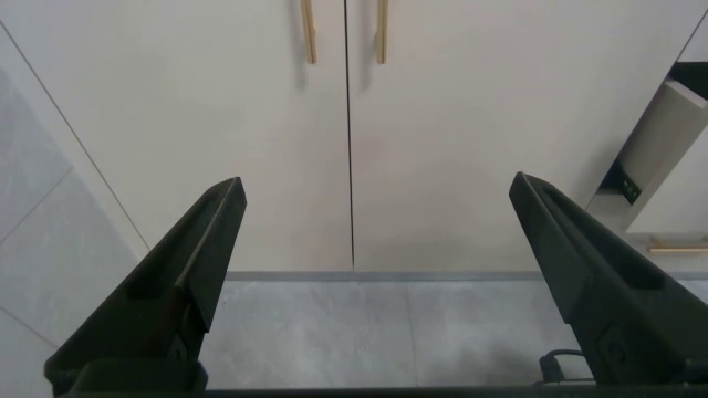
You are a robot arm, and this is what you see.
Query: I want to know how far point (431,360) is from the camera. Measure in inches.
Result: Roughly 26.7 inches from the viewpoint.
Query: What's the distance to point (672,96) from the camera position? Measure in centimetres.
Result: It's roughly 44.8 centimetres from the lens.
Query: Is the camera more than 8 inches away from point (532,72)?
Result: Yes.
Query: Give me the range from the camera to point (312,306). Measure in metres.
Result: Close to 0.747 metres.
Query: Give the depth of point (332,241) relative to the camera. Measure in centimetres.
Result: Approximately 62.6 centimetres.
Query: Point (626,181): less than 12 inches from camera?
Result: No.
